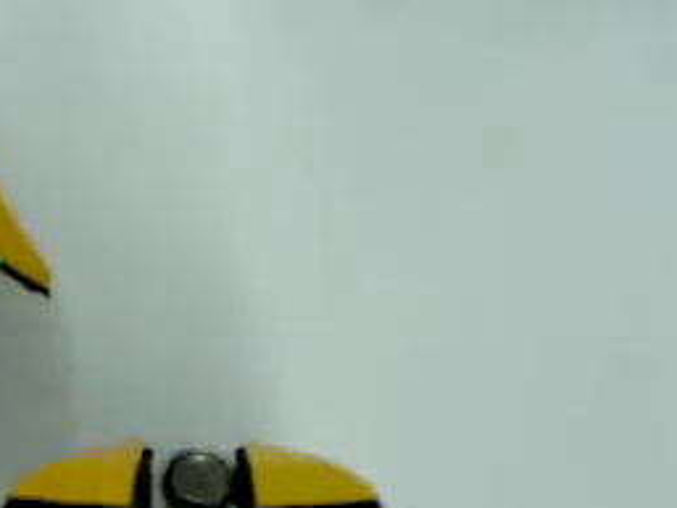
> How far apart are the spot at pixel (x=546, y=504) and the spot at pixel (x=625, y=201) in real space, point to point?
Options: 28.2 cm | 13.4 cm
13.4 cm
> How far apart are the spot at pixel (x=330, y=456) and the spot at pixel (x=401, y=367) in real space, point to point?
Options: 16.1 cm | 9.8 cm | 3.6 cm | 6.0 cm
3.6 cm
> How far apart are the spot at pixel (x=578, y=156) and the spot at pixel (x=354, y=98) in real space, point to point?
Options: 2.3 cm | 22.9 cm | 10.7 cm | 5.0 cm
10.7 cm
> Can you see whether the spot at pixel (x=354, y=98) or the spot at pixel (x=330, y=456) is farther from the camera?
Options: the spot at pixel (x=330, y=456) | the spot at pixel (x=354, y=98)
the spot at pixel (x=354, y=98)
